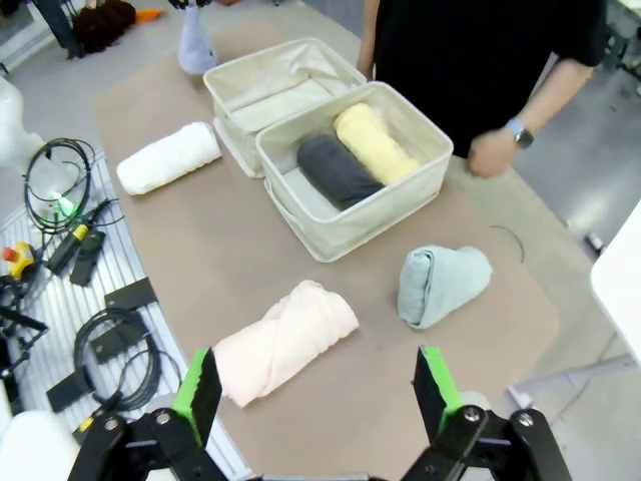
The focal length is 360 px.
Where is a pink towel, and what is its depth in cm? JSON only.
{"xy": [258, 358], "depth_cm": 49.3}
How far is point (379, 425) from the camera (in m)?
0.518
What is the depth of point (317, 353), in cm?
53.4
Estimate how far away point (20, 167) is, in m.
0.649
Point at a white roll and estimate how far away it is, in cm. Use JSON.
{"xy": [187, 149], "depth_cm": 66.7}
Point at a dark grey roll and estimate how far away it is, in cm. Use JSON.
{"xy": [326, 160], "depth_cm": 63.0}
